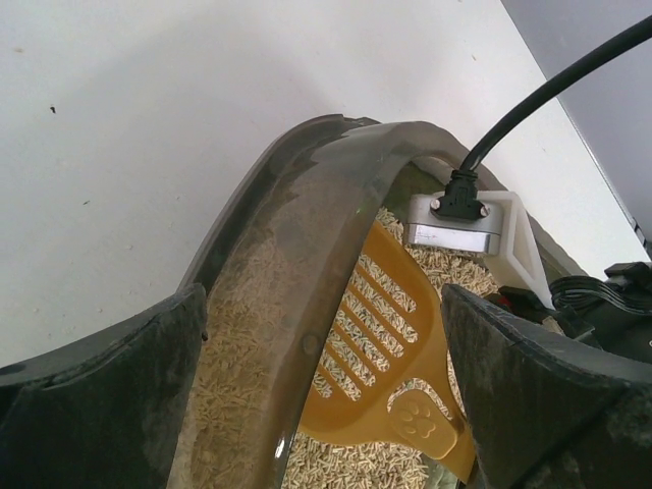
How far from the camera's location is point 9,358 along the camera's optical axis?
167mm

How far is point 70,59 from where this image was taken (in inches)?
7.64

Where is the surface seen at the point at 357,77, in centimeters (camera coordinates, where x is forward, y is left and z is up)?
(29.1, -2.1, 12.3)

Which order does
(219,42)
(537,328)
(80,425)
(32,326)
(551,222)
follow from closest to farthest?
(80,425) < (537,328) < (32,326) < (219,42) < (551,222)

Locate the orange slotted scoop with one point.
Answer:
[386,337]

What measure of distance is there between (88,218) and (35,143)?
0.041 meters

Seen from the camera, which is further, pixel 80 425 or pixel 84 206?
pixel 84 206

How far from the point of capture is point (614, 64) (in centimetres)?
47.2

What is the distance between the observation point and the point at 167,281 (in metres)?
0.204

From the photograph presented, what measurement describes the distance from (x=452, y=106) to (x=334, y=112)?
128mm

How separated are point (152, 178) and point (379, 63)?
195 millimetres

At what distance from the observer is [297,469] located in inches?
8.40

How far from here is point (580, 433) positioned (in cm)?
6.8

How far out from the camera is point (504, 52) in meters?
0.401

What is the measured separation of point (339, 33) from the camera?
28.9cm

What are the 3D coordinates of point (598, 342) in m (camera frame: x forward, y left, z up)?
(0.146, -0.100, -0.036)

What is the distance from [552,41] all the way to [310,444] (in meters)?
0.536

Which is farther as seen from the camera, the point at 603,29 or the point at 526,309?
the point at 603,29
